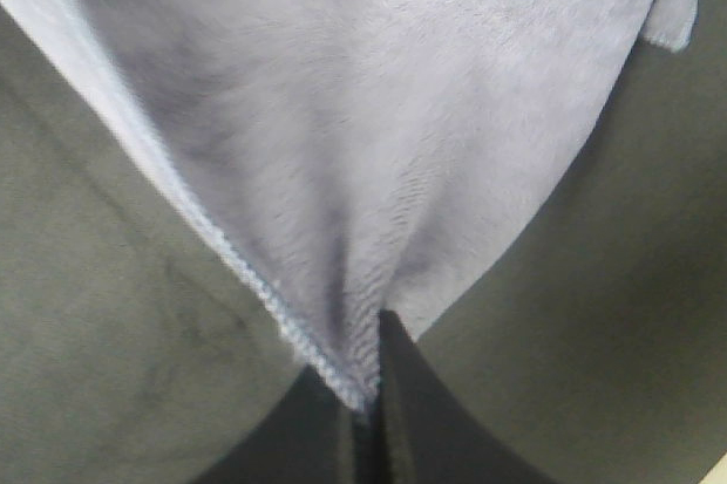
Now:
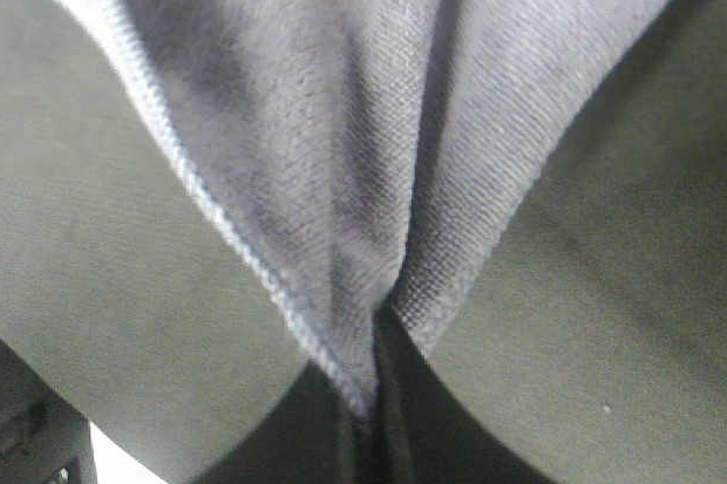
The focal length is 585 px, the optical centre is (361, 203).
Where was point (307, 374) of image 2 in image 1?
on the gripper
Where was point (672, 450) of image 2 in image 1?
out of view
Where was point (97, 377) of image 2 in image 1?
out of view
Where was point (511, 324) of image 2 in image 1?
out of view
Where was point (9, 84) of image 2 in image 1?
out of view
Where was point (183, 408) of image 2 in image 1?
out of view
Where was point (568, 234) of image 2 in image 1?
hidden
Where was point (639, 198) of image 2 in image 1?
hidden
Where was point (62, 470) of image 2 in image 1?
out of view
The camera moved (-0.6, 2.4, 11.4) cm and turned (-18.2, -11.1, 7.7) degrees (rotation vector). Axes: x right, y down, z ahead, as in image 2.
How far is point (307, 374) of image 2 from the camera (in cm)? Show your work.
In image 1: it moves with the camera, so can't triangulate
Estimated depth ≈ 9.1 cm
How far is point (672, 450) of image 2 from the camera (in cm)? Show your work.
In image 1: out of view, so can't triangulate
Estimated depth ≈ 21.4 cm
